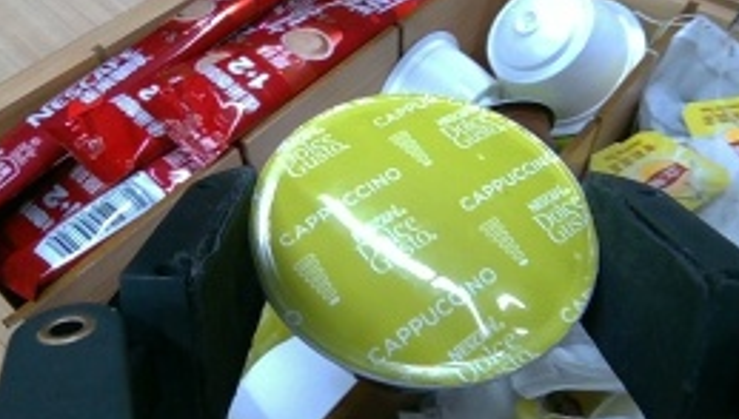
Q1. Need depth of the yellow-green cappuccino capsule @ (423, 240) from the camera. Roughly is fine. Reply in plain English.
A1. Estimated at 8 centimeters.

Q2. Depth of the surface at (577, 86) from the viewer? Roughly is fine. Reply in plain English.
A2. I'd say 20 centimeters.

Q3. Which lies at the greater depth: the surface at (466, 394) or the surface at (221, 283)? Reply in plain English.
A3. Probably the surface at (466, 394).

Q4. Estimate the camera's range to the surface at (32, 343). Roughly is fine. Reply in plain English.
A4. 6 centimeters or so.

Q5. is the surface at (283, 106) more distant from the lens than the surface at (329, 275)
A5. Yes

